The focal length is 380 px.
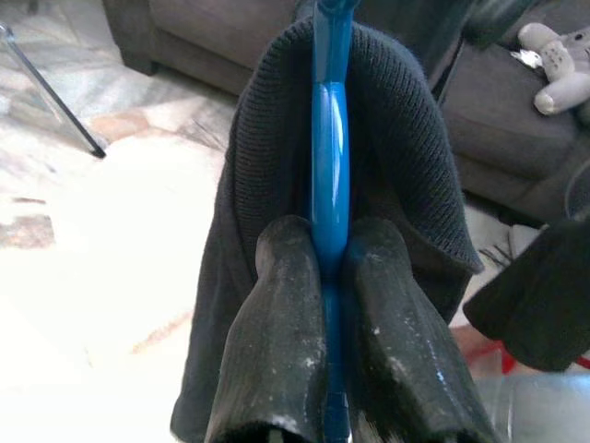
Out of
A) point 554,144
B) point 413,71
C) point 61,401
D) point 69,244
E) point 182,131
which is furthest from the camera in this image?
point 182,131

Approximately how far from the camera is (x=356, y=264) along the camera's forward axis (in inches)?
2.91

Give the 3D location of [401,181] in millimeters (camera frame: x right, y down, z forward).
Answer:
(28, -10, 100)

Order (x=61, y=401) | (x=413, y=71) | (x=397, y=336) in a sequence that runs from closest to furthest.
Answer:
(x=397, y=336) → (x=413, y=71) → (x=61, y=401)

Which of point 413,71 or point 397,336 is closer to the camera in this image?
point 397,336

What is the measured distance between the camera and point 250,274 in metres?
0.121

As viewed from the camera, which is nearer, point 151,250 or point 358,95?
point 358,95

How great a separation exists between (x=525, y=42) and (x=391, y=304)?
4.704 ft

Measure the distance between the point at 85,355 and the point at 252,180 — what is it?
2.513 ft

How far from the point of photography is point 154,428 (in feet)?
2.179

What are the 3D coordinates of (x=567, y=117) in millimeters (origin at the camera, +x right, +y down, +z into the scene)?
(736, -277, 1004)

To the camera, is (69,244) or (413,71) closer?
(413,71)

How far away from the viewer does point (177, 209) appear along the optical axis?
0.981m

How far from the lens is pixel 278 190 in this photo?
10.7 cm

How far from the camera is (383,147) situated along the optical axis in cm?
9.7

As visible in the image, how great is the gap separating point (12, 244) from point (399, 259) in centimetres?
97.8

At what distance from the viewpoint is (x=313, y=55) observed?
84 millimetres

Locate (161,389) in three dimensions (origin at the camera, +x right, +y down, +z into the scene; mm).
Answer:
(-257, 324, 706)

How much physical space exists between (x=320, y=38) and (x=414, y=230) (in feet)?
0.186

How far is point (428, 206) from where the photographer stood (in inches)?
3.99

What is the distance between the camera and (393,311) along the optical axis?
0.060 meters

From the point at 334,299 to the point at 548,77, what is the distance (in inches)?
49.93

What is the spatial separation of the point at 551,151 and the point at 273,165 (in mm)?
1164
